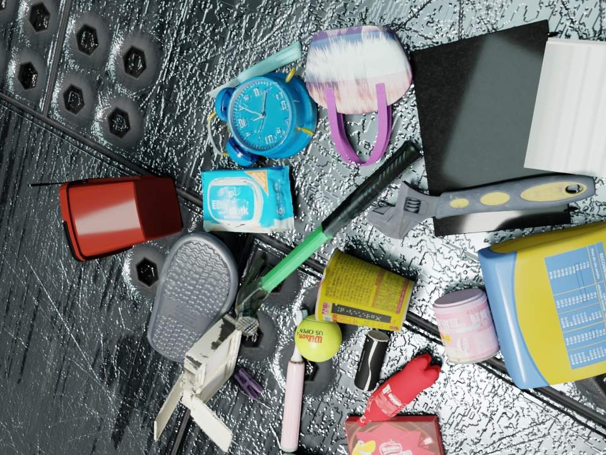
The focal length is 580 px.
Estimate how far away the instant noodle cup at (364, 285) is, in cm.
75.5
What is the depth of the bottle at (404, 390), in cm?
78.0
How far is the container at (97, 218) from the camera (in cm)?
86.9
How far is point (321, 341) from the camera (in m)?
0.771
